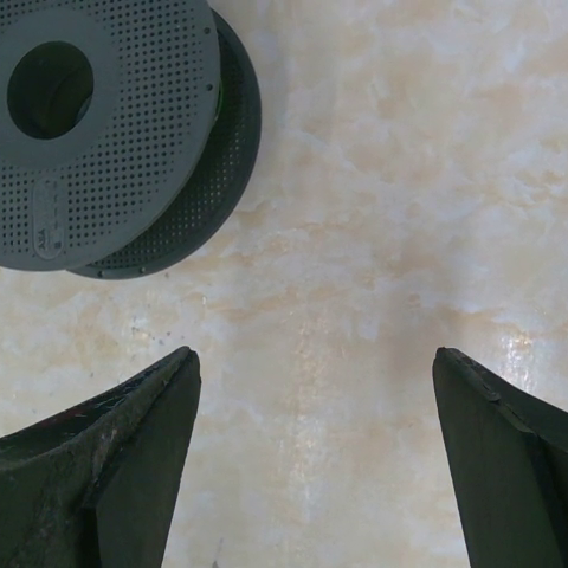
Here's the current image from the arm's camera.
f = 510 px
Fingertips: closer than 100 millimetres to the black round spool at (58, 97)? no
